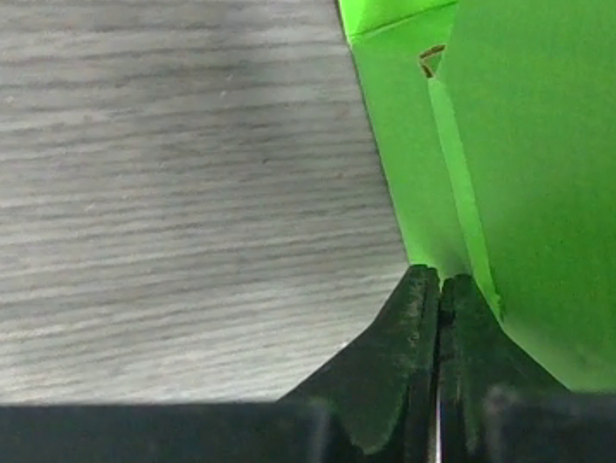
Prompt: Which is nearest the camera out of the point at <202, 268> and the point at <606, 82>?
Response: The point at <606, 82>.

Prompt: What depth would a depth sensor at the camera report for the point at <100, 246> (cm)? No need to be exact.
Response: 14 cm.

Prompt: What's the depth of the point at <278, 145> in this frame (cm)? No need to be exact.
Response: 15 cm.

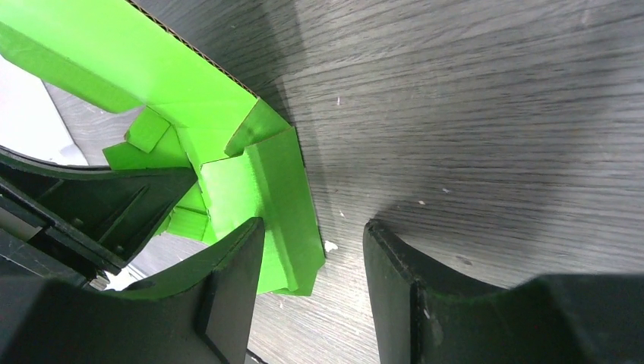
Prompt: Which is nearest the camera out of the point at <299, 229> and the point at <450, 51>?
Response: The point at <450, 51>.

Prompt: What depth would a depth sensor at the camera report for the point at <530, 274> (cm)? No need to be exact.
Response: 11 cm.

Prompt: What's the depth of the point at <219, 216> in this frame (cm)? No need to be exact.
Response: 16 cm.

